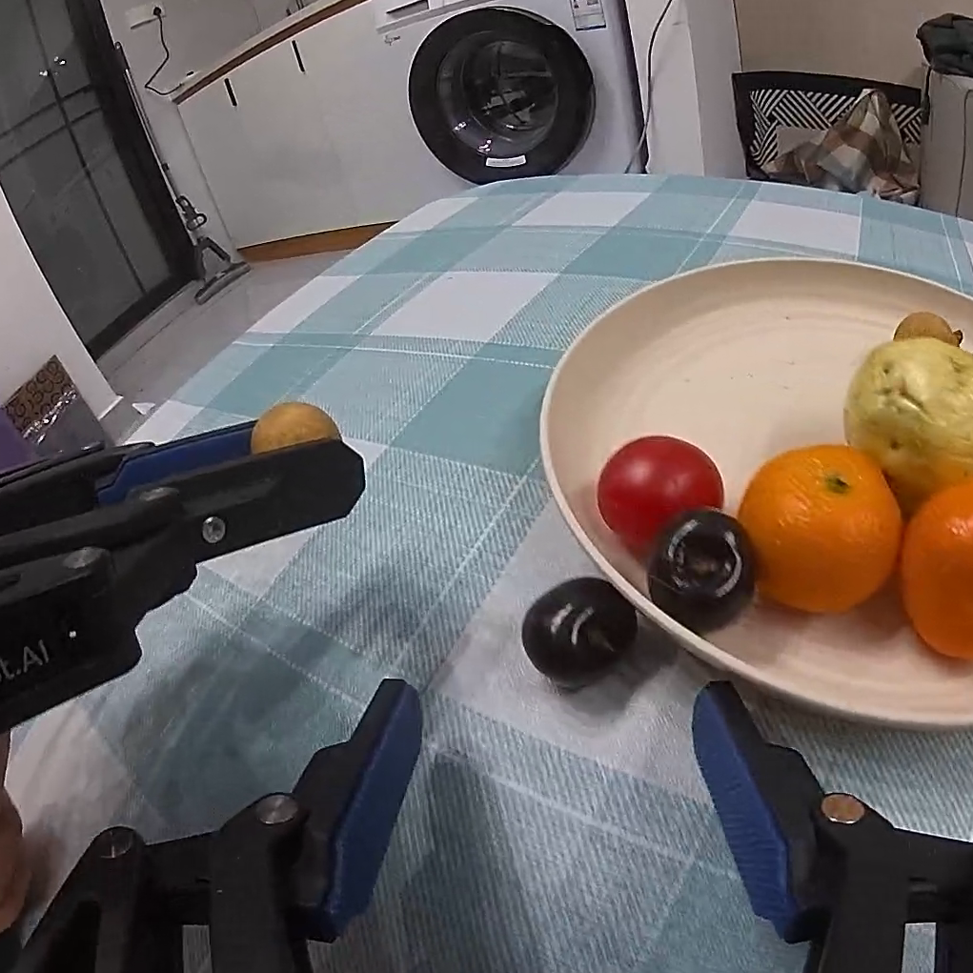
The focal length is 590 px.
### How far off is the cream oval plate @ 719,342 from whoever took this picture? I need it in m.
It's roughly 0.214 m from the lens.

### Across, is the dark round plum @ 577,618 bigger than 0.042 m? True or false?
false

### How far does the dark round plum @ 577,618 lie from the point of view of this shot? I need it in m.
About 0.130 m.

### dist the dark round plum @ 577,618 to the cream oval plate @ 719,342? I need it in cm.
I'd say 14.2 cm.

